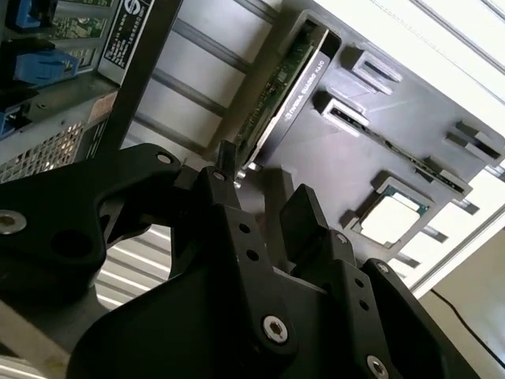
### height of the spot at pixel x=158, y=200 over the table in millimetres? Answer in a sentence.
It's 162 mm up.

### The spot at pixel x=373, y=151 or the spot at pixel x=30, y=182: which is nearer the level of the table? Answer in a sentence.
The spot at pixel x=373, y=151 is lower.

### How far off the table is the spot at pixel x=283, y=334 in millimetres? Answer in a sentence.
Its height is 211 mm.

